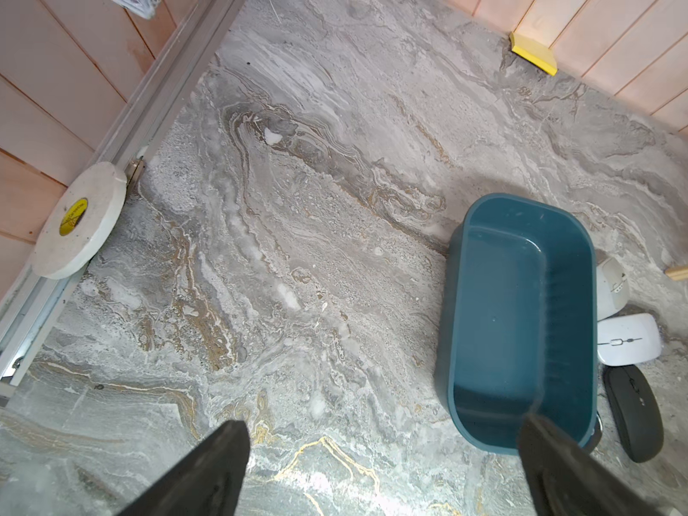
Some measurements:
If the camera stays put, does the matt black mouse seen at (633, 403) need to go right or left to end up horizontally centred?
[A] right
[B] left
[B] left
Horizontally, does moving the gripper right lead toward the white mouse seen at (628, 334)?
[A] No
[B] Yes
[B] Yes
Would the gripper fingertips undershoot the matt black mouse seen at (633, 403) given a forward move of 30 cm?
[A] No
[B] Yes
[A] No
